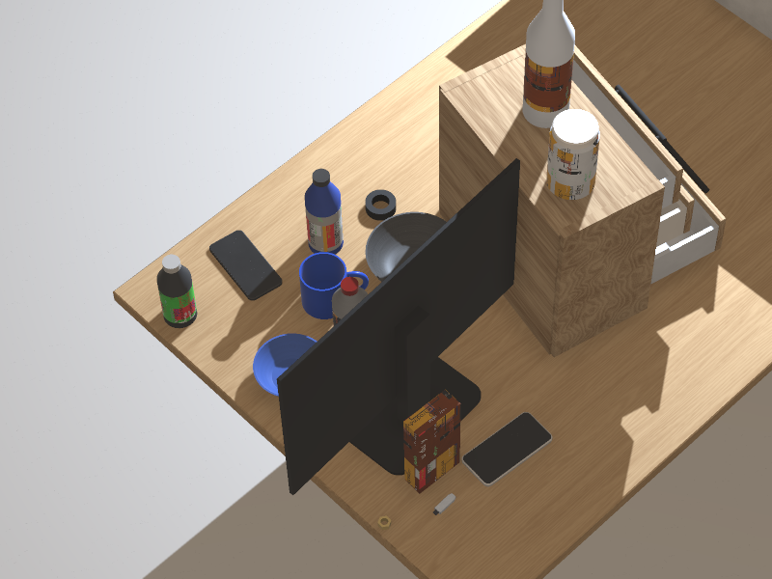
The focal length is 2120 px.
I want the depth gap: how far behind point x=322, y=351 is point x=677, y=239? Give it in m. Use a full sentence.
Point x=677, y=239 is farther from the camera than point x=322, y=351 by 0.56 metres.
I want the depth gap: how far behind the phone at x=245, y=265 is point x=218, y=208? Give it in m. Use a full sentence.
Point x=218, y=208 is farther from the camera than the phone at x=245, y=265 by 1.21 metres.
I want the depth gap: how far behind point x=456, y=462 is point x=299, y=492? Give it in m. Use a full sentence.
Point x=299, y=492 is farther from the camera than point x=456, y=462 by 1.01 metres.
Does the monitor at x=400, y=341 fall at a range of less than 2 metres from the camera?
no
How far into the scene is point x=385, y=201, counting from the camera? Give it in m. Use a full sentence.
The picture puts point x=385, y=201 at a depth of 3.78 metres.
